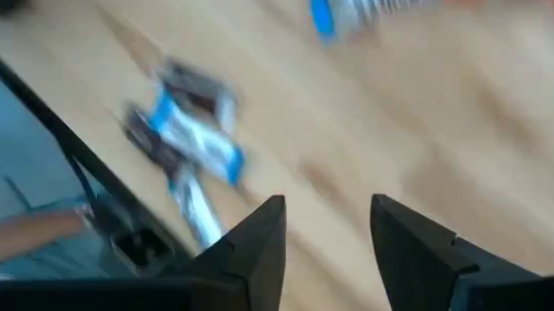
The point at x=262, y=159 — depth, in centimeters? Digits only. -> 27.8
From the camera's point of view, is the point at x=280, y=181 or the point at x=69, y=12 farther away? -> point at x=69, y=12
From this vantage point, how far off is the point at x=319, y=61, in centimeters? Digits only. -> 24.4
Looking at this photo, would you say the point at x=74, y=69 is nearer to the camera than the point at x=516, y=241? (Y/N) -> N
